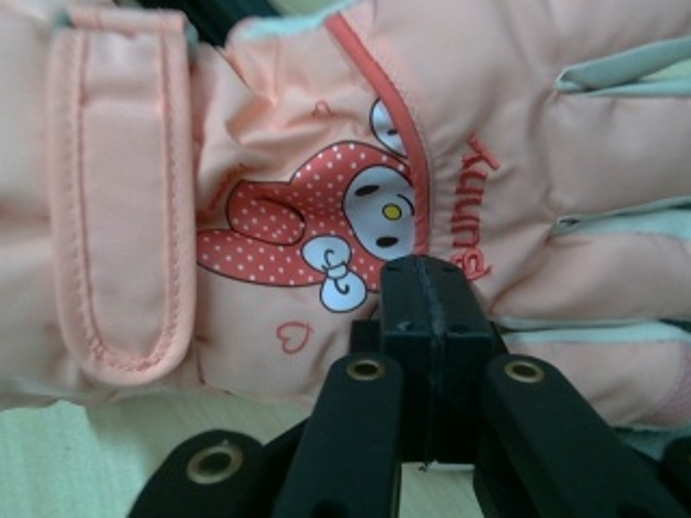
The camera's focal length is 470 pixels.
Input: Using depth, how far is the point at <594, 357> from the point at <167, 424> in metres? No need to be exact.
Output: roughly 0.12m
Input: How far does the camera sit from the point at <443, 348> in metres? No need to be exact.
Output: roughly 0.07m
Input: What is the depth value of the point at <594, 357> in metres? No need to be exact.
Output: roughly 0.09m
Input: The point at <167, 424> — depth in metres? No need to be exact.
Output: roughly 0.15m
Input: What depth does the camera see the point at <150, 249> at in metres? No need to be exact.
Output: roughly 0.08m
Input: i need the depth for the point at <368, 391>
[metres] No need to be exact.
Output: roughly 0.06m
Input: In three-dimensional space, how far apart are the point at <368, 391> and the point at <223, 247> in metres? No need to be exact.
Output: roughly 0.04m
Input: i need the depth for the point at <223, 247>
[metres] No need to be exact.
Output: roughly 0.09m
